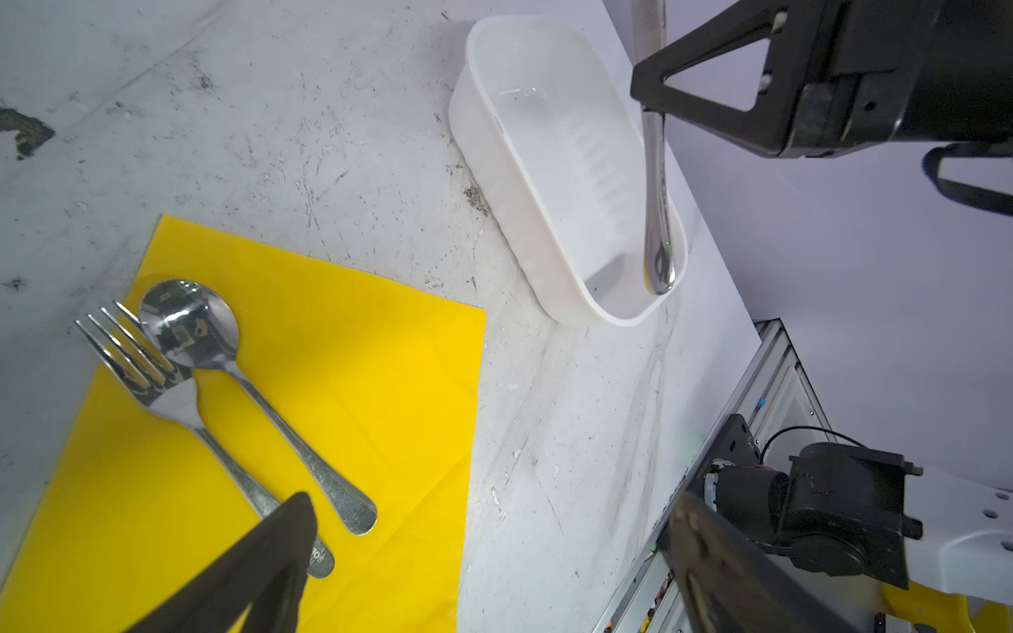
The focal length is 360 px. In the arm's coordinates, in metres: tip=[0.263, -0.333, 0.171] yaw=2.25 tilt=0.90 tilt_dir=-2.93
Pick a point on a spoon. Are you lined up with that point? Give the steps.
Spoon: at (189, 323)
Spot straight below the gripper: (371, 471)
Gap right in the image ≈ -0.099 m
Gap up in the image ≈ 0.071 m
Image right, in the arm's axes = (cos(yaw), sin(yaw)) = (cos(2.25), sin(2.25)) = (-0.628, 0.778)
Image up, in the arm's axes = (-sin(yaw), cos(yaw)) = (-0.778, -0.628)
Move = gap right · image right + gap up · image up = -0.099 · (-0.628, 0.778) + 0.071 · (-0.778, -0.628) = (0.007, -0.122) m
Target = tip + move = (0.263, -0.333) + (0.007, -0.122) = (0.270, -0.455) m
Length of the move = √(0.007² + (-0.122)²) = 0.122 m
Lined up (within 0.02 m)? 0.122 ≥ 0.02, so no
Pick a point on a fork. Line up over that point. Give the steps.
Fork: at (170, 394)
Spot straight below the gripper: (371, 471)
Gap right in the image ≈ -0.102 m
Gap up in the image ≈ 0.039 m
Image right, in the arm's axes = (cos(yaw), sin(yaw)) = (cos(2.25), sin(2.25)) = (-0.628, 0.778)
Image up, in the arm's axes = (-sin(yaw), cos(yaw)) = (-0.778, -0.628)
Move = gap right · image right + gap up · image up = -0.102 · (-0.628, 0.778) + 0.039 · (-0.778, -0.628) = (0.034, -0.104) m
Target = tip + move = (0.263, -0.333) + (0.034, -0.104) = (0.297, -0.437) m
Length of the move = √(0.034² + (-0.104)²) = 0.109 m
Already lined up (within 0.02 m)? 0.109 ≥ 0.02, so no
